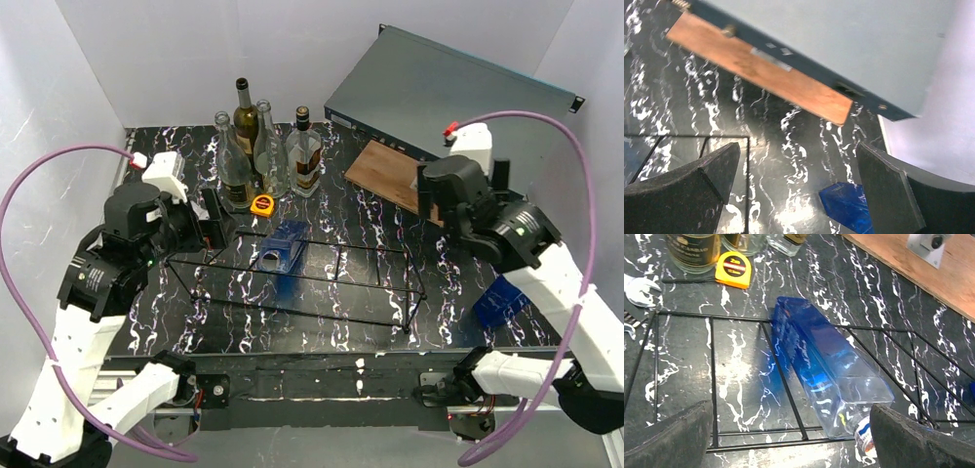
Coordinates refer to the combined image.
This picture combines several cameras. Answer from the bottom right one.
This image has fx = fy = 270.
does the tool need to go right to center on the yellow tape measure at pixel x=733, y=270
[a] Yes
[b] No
b
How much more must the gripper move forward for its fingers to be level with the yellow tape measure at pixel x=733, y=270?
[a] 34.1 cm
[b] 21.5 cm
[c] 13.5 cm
a
